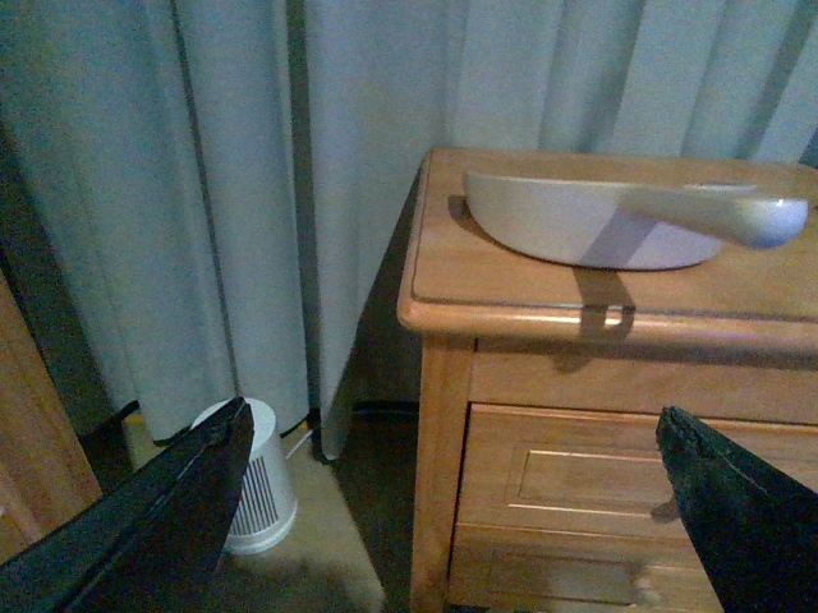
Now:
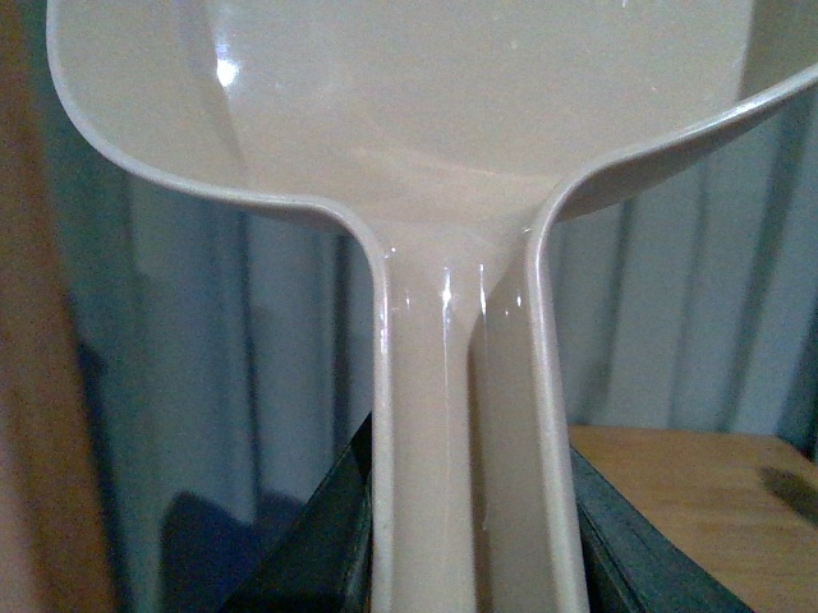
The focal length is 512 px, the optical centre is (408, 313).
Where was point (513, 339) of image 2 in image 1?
moved
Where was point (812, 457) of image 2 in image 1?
out of view
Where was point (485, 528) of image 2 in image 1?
moved
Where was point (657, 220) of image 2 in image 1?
out of view
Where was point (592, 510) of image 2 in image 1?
on the gripper
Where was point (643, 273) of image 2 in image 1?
out of view
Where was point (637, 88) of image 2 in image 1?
out of view
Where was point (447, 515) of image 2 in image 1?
moved
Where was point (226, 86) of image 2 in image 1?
out of view
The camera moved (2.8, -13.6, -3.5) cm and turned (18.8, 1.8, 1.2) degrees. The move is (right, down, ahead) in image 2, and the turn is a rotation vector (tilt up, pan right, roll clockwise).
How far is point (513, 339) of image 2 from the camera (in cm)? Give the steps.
In image 1: it moved, so can't triangulate
Estimated depth ≈ 8.1 cm
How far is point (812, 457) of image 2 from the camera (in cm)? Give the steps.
In image 1: out of view, so can't triangulate
Estimated depth ≈ 70.7 cm
